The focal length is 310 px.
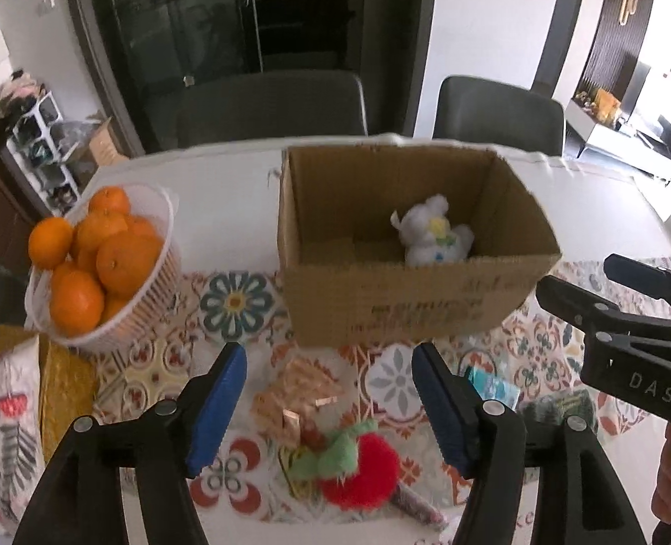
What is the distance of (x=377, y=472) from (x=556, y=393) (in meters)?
0.252

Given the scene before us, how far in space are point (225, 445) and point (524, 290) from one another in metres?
0.328

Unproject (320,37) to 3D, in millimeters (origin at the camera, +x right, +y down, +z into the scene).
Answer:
(-87, -1478, 1521)

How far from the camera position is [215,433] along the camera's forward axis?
0.261 ft

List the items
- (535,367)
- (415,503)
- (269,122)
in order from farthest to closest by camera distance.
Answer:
(269,122)
(535,367)
(415,503)

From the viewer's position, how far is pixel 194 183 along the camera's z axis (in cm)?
47.2

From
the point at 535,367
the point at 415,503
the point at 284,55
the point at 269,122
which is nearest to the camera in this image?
the point at 415,503

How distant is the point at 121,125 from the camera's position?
118.0 cm

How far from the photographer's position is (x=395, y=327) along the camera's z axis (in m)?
0.284

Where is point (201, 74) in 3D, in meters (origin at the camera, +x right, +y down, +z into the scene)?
(-0.633, -0.944, 1.141)

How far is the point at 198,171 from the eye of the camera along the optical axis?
0.491 metres

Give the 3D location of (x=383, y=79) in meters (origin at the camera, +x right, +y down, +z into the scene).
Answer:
(0.255, -0.997, 1.354)

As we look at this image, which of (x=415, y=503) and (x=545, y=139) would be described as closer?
(x=415, y=503)

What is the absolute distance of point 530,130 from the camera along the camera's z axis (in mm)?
559

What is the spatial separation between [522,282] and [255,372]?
0.906ft

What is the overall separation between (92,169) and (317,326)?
1638 millimetres

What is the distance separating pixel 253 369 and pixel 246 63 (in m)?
1.380

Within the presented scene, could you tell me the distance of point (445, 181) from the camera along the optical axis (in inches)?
12.44

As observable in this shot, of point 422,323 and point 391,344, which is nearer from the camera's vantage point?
point 422,323

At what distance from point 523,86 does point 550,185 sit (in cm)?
109.6

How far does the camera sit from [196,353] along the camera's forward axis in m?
0.318

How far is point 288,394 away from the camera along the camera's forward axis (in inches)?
10.52

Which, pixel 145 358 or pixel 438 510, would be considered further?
pixel 145 358
